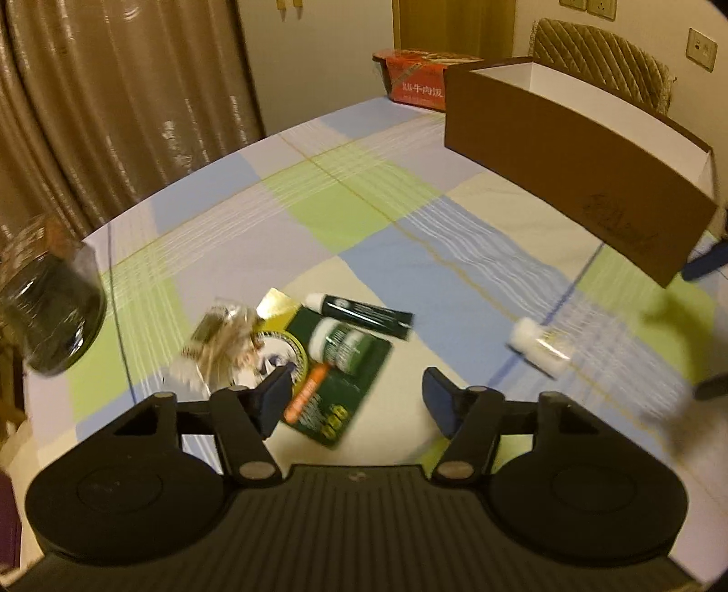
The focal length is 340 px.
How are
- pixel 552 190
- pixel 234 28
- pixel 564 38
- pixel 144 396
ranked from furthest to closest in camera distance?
pixel 234 28
pixel 564 38
pixel 552 190
pixel 144 396

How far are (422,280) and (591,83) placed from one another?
0.44 meters

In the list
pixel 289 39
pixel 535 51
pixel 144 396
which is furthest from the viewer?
pixel 289 39

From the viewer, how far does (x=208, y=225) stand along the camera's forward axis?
339mm

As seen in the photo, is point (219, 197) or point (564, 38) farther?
point (564, 38)

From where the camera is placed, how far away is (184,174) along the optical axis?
3.861ft

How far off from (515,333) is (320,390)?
0.456 ft

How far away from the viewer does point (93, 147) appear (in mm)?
852

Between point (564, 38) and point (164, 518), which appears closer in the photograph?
point (164, 518)

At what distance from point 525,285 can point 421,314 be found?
9.6 cm

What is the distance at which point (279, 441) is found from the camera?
0.20 meters

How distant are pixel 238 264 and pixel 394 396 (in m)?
0.18

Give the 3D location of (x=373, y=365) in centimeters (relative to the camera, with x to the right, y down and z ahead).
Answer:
(1.1, 5.0, 22.7)

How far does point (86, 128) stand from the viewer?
79.0 cm

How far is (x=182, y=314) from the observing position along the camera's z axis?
0.27 m

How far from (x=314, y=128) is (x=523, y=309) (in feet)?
1.30

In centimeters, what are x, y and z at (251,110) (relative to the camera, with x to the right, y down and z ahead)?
(-41.5, -70.7, 115.5)

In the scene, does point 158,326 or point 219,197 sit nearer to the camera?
point 158,326

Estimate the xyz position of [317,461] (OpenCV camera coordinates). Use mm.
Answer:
(-24, 104, 188)

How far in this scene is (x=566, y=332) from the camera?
0.23 m

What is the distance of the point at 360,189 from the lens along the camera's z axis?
1.174ft

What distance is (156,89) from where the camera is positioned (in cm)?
88.6

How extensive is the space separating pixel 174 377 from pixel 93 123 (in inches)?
45.94
